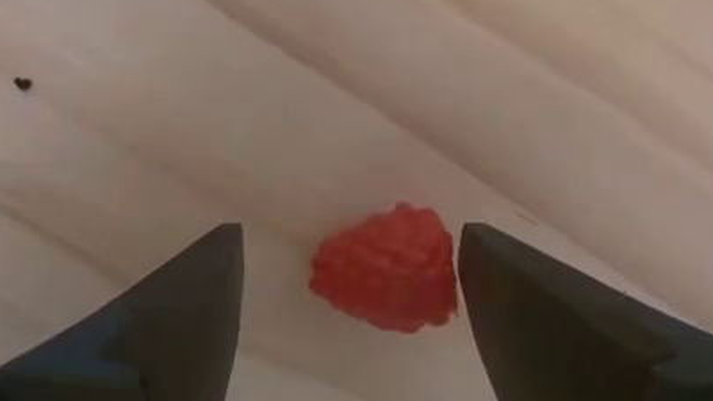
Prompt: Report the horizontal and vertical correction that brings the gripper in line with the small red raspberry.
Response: 0.2 in to the right; 0.1 in down

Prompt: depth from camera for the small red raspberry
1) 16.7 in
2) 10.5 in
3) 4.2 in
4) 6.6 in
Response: 3) 4.2 in

